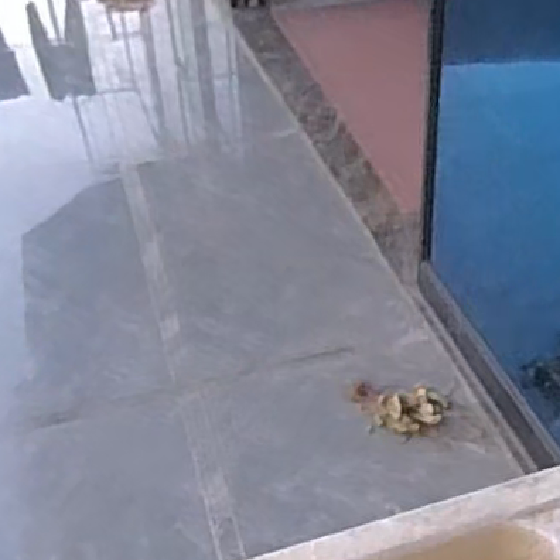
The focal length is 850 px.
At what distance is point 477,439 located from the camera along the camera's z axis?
5.517 ft

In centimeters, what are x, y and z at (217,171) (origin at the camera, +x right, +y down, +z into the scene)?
(-18.2, -31.7, 258.7)

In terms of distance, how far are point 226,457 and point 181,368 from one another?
0.963 feet

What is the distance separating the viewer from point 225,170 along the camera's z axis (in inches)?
102.76

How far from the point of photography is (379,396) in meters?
1.805

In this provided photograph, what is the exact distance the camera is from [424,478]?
5.367 ft

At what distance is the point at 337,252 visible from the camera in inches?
88.96

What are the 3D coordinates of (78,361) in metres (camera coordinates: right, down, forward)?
(-0.454, 0.187, 1.973)

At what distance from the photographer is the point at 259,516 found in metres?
1.627

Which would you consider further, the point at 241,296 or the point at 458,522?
the point at 241,296

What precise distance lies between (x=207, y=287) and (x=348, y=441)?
0.635m

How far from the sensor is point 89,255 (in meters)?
2.316

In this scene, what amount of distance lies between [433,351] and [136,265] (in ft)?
2.688

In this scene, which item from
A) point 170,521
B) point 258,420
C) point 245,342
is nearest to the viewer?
point 170,521

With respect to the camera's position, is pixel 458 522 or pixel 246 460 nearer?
pixel 458 522

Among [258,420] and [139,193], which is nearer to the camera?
[258,420]

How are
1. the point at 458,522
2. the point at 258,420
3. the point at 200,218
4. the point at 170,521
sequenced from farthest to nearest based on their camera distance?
1. the point at 200,218
2. the point at 258,420
3. the point at 170,521
4. the point at 458,522

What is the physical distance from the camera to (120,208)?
2.509m

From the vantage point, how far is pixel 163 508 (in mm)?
1648

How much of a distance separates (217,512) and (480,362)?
0.662 meters

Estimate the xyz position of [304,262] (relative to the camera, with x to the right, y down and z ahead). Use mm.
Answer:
(66, -45, 2247)

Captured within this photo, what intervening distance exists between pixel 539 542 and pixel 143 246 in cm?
175.2

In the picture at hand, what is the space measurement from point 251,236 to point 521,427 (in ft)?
3.150
